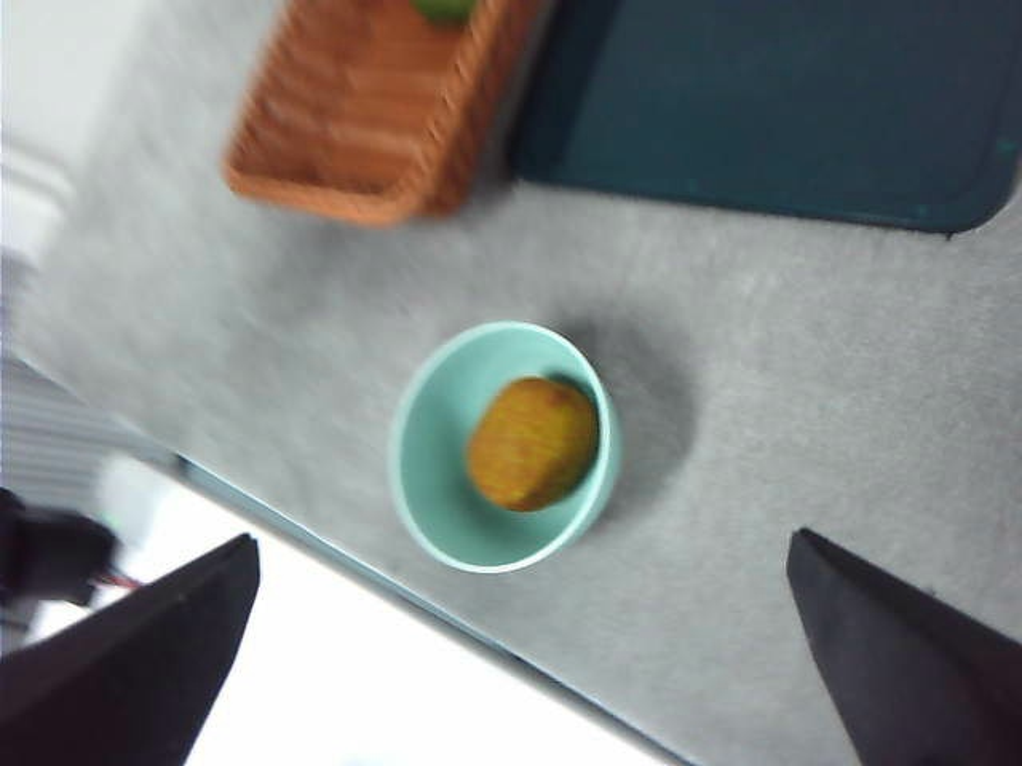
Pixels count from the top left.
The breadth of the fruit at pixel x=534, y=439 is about 57 mm.
